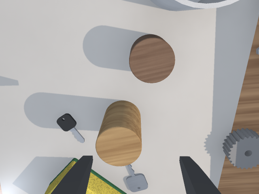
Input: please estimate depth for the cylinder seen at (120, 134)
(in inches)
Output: The camera is separated from the cylinder seen at (120, 134) by 8.5 in.
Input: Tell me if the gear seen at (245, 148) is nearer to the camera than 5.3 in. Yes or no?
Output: no
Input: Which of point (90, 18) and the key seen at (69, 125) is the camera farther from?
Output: Comparing the key seen at (69, 125) and point (90, 18), the more distant object is the key seen at (69, 125).
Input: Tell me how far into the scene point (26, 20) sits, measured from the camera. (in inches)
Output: As far as I can tell, point (26, 20) is 9.8 in from the camera.
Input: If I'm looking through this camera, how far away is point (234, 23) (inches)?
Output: The camera is separated from point (234, 23) by 9.5 in.
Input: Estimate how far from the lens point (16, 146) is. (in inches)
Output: From the lens, point (16, 146) is about 12.2 in away.
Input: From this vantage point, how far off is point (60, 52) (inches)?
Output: Measured from the camera, point (60, 52) is 10.2 in away.
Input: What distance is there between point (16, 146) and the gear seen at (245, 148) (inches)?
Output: The real-world distance between point (16, 146) and the gear seen at (245, 148) is approximately 12.1 in.
